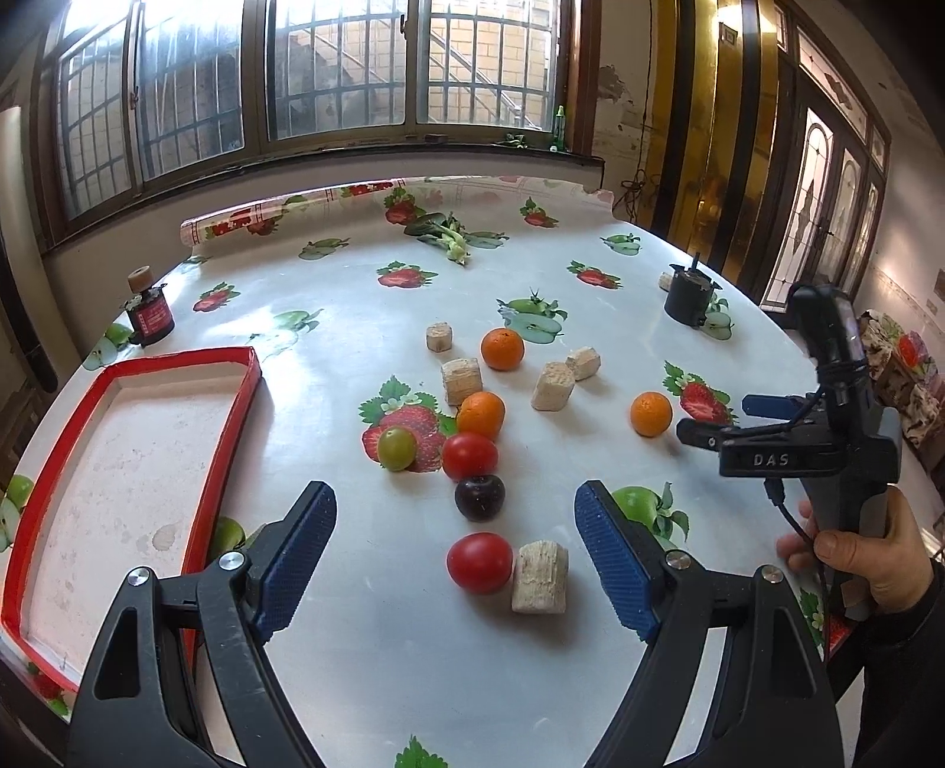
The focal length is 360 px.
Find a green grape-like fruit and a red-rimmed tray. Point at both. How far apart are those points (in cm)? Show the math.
Green grape-like fruit: pixel (398, 443), depth ≈ 21.8 cm
Red-rimmed tray: pixel (188, 401), depth ≈ 26.1 cm
Difference across the image ≈ 20.3 cm
Depth difference = 26.1 − 21.8 = 4.3 cm
Straight-line distance = √(difference across the image² + depth difference²) = √(20.3² + 4.3²) = 20.8 cm
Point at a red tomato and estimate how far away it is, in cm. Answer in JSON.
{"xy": [480, 558], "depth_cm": 15.7}
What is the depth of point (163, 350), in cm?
32.7
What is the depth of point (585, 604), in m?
0.160
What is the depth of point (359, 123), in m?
1.180
